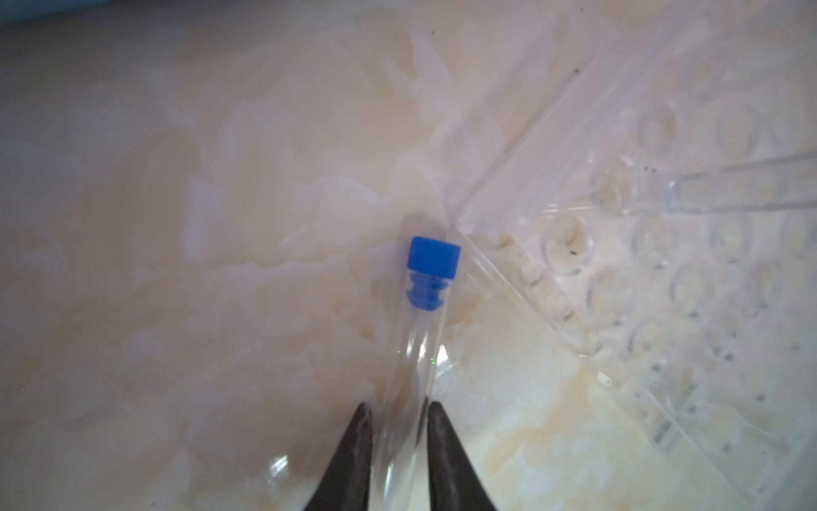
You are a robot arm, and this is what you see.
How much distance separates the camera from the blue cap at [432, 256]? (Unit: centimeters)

8.8 centimeters

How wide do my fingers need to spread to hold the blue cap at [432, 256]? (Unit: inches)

0.4 inches

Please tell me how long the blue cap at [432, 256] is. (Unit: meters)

0.016 meters

